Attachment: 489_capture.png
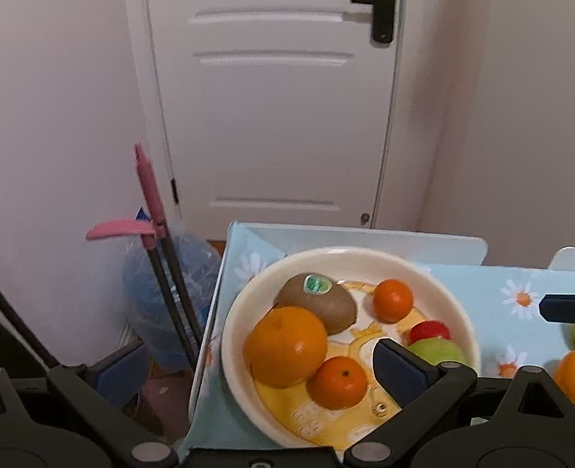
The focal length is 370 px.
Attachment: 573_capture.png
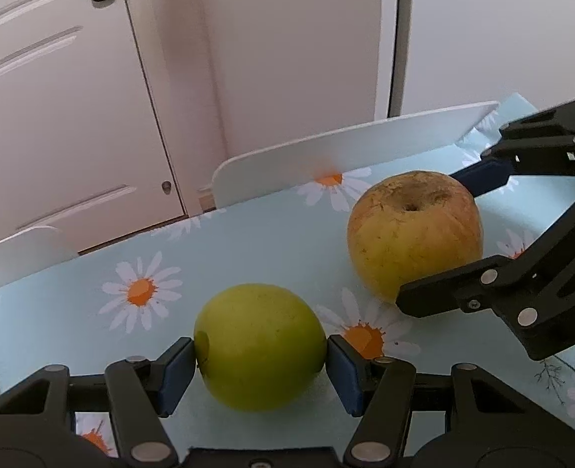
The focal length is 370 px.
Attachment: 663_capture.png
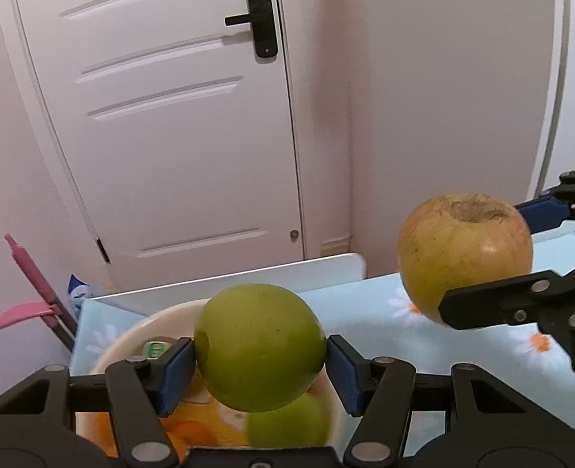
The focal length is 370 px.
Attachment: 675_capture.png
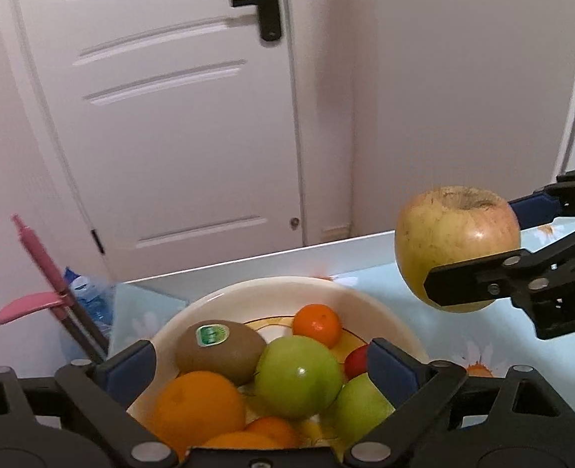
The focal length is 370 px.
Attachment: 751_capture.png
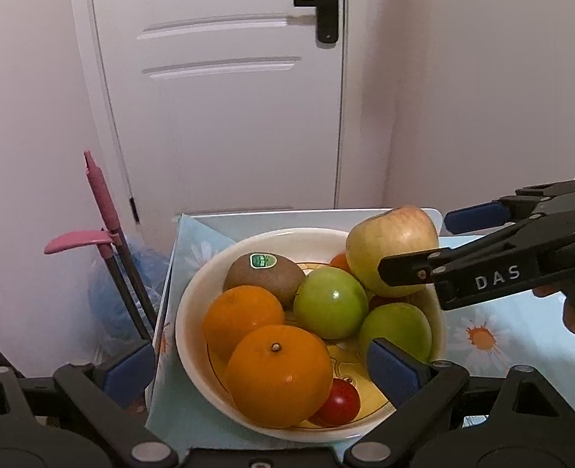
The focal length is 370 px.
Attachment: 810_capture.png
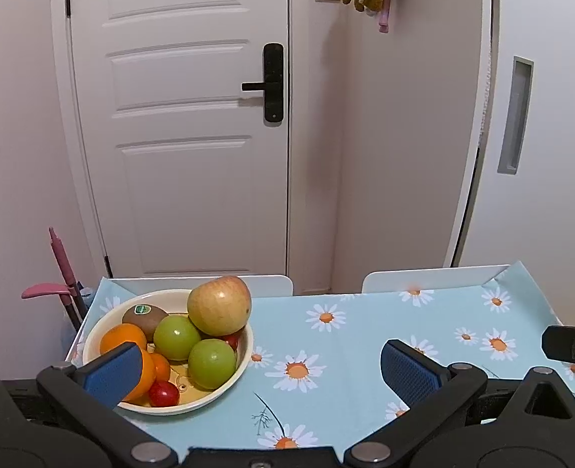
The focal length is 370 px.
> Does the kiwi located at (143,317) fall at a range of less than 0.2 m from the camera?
No
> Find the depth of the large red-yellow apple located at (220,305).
0.392 m
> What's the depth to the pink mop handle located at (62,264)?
0.573 m
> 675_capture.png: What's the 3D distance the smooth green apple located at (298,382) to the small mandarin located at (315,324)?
0.060 m
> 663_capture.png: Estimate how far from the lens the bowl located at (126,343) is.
0.288 m
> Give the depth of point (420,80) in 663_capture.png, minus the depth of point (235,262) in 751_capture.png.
0.381 m
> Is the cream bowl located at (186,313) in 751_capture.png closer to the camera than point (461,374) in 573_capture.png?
No
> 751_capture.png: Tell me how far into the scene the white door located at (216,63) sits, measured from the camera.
1.062 m
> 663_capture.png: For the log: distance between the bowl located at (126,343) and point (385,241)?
0.938 m
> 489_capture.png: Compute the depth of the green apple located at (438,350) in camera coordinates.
0.239 m
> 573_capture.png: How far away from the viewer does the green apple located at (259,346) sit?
0.127 m
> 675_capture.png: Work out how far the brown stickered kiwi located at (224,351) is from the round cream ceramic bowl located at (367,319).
0.109 m
